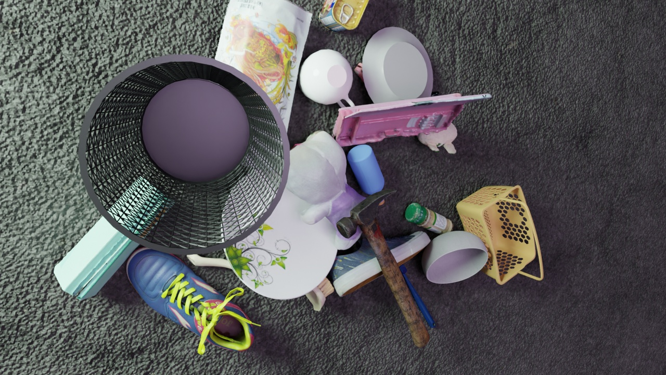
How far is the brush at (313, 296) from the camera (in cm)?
82.9
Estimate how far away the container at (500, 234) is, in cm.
100.4
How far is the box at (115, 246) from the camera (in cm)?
70.9
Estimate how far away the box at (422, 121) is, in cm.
82.1
